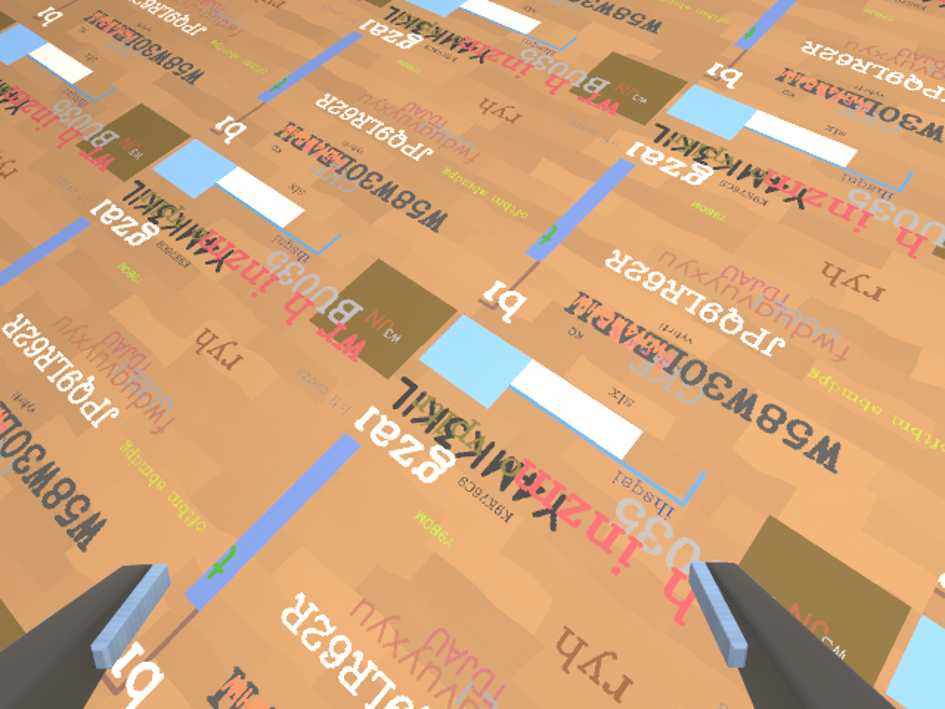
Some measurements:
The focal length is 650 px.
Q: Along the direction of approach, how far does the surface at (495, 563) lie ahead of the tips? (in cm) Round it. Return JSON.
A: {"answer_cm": 10}
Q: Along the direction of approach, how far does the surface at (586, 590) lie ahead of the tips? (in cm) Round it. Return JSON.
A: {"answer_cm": 9}
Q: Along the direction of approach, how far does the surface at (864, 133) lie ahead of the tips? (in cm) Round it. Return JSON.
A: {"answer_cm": 25}
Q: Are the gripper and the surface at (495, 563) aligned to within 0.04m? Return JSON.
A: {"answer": false}
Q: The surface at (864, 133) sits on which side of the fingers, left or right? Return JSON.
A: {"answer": "right"}
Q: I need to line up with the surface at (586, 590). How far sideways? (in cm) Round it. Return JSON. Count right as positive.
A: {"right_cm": 4}
